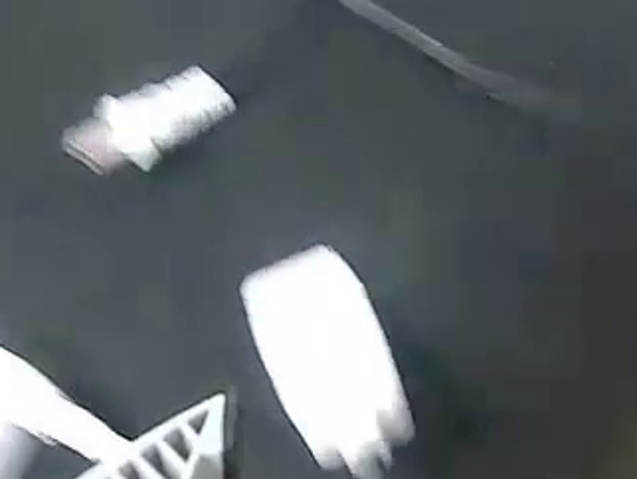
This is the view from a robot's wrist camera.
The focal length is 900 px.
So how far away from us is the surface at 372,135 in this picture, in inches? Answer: 12.8 inches or so.
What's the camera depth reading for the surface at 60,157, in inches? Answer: Maybe 13.5 inches.
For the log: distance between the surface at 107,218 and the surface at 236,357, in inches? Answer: About 3.0 inches.
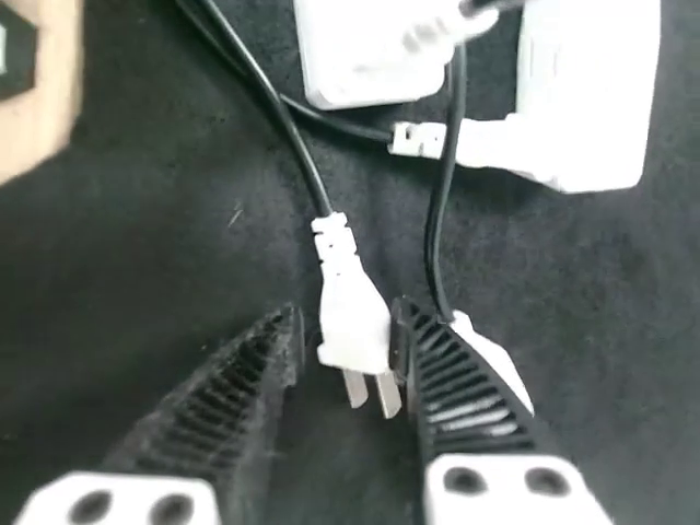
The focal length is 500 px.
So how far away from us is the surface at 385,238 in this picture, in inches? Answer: 5.5 inches or so.
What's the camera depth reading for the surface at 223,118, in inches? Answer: Maybe 4.8 inches.
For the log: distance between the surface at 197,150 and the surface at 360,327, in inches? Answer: About 2.4 inches.
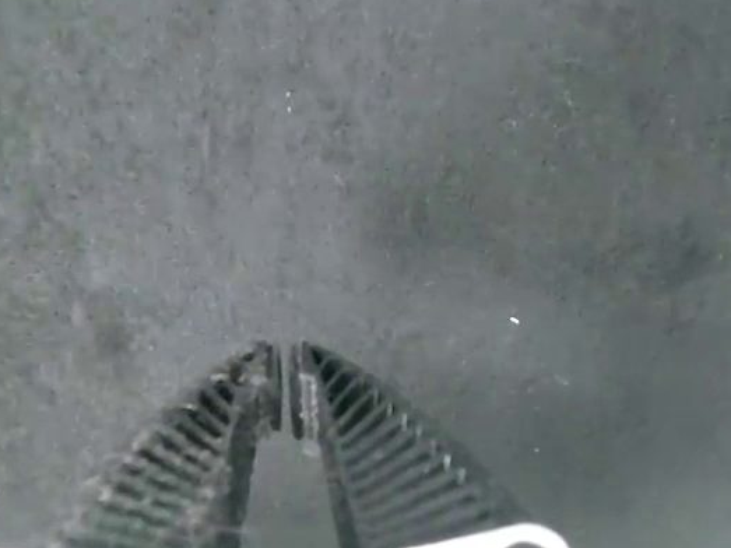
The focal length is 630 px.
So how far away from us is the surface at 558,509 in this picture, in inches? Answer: 7.3 inches or so.
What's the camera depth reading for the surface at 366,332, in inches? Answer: Maybe 6.4 inches.
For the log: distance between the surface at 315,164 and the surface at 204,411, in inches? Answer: About 2.7 inches.
